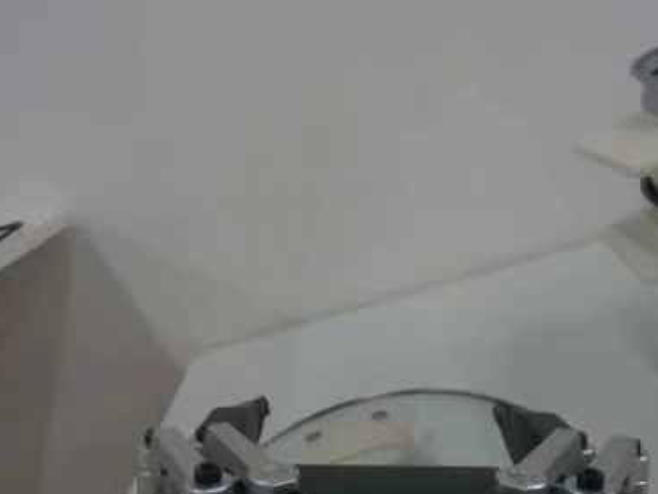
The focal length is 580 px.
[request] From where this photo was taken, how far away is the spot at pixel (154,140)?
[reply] ~0.630m.
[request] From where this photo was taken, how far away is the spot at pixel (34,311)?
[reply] ~0.696m.
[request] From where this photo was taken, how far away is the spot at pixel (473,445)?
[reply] ~0.398m.
